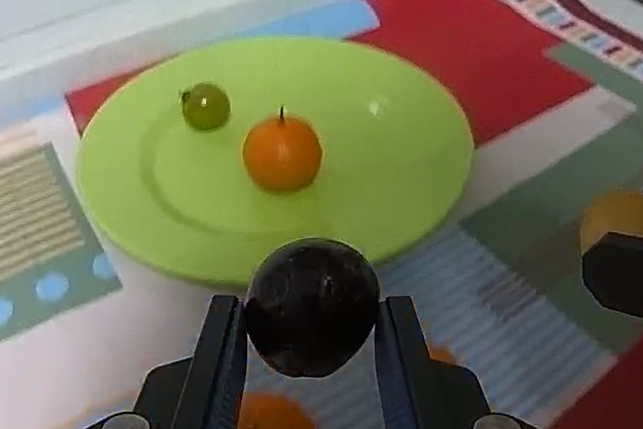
(1) How wide do my fingers need to spread to hold the dark round plum-like fruit near (314, 293), in mm? No need to be exact.
Solution: ~25 millimeters.
(2) closer one? the dark round plum-like fruit near (314, 293) / the green plate near (163, 188)
Solution: The dark round plum-like fruit.
(3) Tell me the distance from the camera to the small green fruit near (207, 106). Answer in mm. No need to be exact.
Solution: ~352 millimeters.
